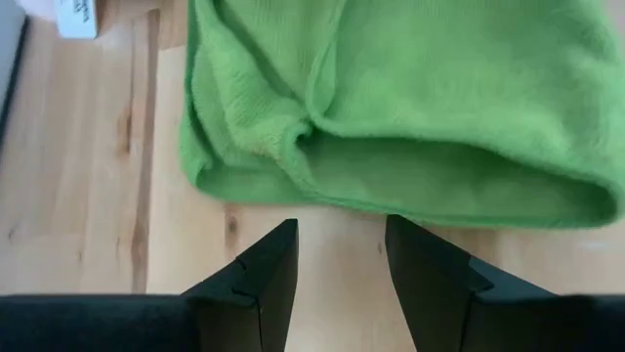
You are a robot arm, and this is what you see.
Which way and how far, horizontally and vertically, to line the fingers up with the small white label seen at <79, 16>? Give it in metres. Left: 0.169 metres, up: 0.087 metres.
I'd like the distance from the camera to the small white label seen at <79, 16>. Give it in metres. 0.210 metres.
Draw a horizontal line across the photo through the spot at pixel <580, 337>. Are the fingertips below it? No.
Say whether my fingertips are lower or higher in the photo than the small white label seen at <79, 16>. Lower.
